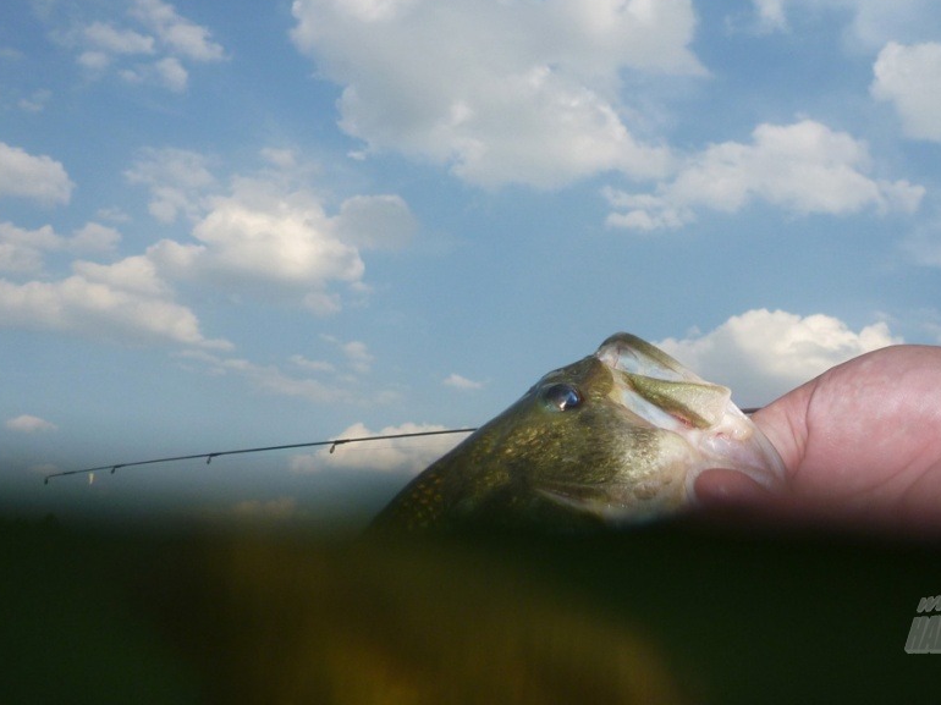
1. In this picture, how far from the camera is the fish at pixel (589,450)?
It's 310 mm away.
